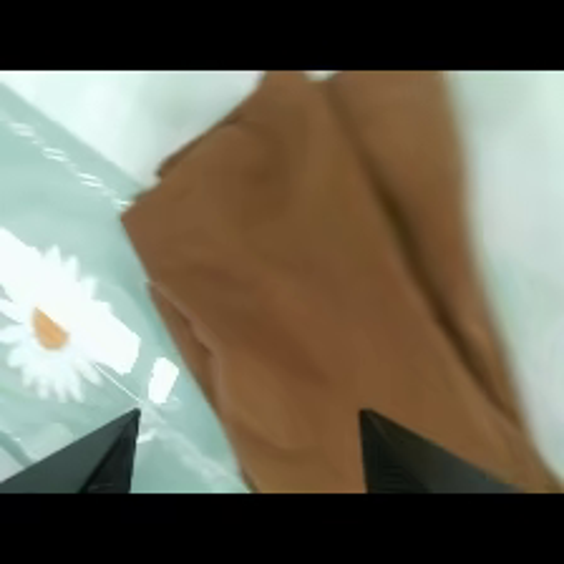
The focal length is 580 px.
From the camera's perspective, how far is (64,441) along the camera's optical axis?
1.536ft

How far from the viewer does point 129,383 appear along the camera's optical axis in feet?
1.382

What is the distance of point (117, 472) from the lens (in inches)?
6.70

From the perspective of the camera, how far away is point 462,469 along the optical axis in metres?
0.145

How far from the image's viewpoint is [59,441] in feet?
1.546

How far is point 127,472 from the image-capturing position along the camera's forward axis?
0.180m

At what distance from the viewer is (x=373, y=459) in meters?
0.180

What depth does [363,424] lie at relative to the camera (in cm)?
19.1

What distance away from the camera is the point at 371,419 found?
0.608 feet

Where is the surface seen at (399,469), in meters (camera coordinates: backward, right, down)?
(-0.159, 0.043, 0.043)
